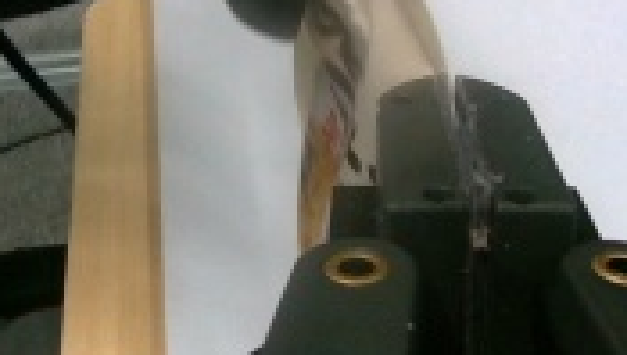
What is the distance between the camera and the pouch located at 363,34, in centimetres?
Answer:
Approximately 13 centimetres.
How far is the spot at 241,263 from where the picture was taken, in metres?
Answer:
0.39 metres.
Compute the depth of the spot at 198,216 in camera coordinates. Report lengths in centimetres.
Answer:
Around 41 centimetres.
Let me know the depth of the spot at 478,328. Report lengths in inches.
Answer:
The depth is 3 inches.
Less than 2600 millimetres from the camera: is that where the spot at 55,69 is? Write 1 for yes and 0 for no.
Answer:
1
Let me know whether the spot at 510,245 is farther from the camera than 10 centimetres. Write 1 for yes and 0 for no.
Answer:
0
